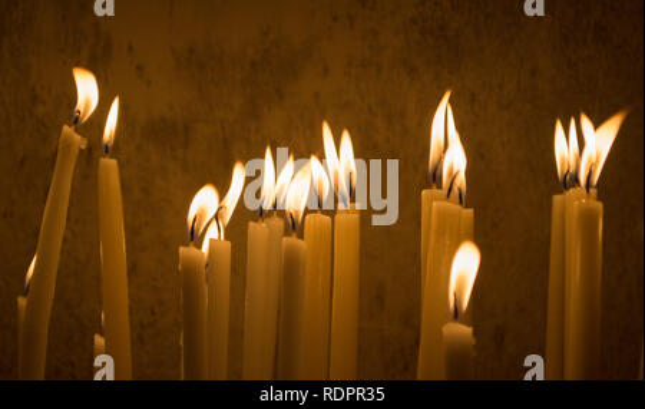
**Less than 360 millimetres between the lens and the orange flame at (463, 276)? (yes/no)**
No

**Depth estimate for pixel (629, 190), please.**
768 millimetres

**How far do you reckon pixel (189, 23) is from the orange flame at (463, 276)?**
372 millimetres

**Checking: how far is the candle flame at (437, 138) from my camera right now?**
576 millimetres

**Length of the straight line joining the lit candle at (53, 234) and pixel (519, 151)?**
399 millimetres

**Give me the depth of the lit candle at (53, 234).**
484 millimetres

